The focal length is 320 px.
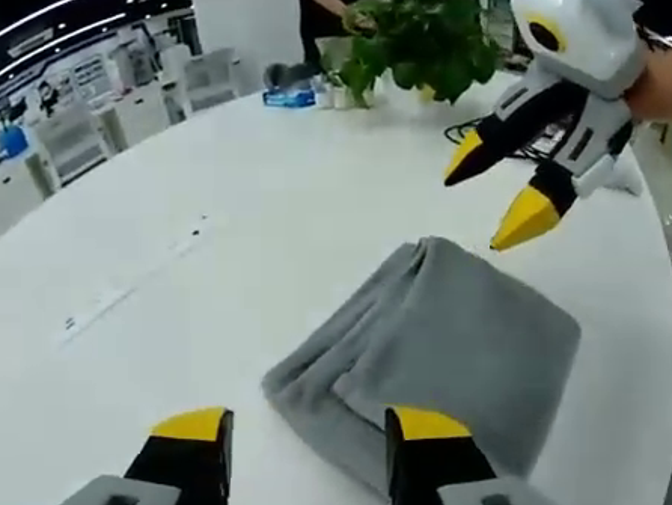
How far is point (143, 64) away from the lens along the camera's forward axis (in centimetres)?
253.5

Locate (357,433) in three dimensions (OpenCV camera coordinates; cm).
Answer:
(1.5, 12.0, 18.9)

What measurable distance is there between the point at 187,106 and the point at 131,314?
101.99 inches

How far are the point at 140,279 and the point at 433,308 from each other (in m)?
0.315

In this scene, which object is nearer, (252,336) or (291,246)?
(252,336)

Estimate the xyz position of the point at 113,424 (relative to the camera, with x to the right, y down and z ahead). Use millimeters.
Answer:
(-186, 142, 191)

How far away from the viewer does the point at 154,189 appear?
1.649ft

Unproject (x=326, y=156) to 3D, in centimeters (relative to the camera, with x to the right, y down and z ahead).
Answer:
(-1.6, -16.1, 51.9)

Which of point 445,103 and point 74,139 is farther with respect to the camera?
point 74,139

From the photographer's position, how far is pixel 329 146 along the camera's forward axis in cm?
55.0

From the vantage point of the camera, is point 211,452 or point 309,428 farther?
point 309,428

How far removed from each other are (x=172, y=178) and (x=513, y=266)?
21.82 inches

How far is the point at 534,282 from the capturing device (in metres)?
0.280

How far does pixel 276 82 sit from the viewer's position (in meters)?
0.796

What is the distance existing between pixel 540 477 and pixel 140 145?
3.327 feet

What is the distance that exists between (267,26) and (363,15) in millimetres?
2438

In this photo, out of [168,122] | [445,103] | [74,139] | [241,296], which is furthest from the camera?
[168,122]

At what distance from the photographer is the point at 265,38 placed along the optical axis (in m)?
2.387

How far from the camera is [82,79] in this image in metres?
3.490

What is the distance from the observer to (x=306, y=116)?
70.9 cm

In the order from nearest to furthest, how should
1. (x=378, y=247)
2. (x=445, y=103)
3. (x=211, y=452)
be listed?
(x=211, y=452)
(x=378, y=247)
(x=445, y=103)

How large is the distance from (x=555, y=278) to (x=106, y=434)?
45.5cm

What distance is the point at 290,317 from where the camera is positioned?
0.273 meters
